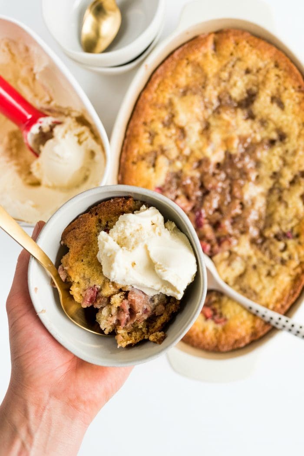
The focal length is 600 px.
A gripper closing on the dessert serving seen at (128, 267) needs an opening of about one hundred two millimetres.
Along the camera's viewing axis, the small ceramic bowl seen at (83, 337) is four hundred twenty millimetres out.
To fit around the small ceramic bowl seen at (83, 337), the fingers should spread one hundred twenty millimetres.
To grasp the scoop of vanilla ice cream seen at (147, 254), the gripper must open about sixty-eight millimetres.
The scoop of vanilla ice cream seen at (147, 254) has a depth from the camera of three hundred ninety-seven millimetres.
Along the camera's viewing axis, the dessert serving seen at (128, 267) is three hundred eighty-nine millimetres out.
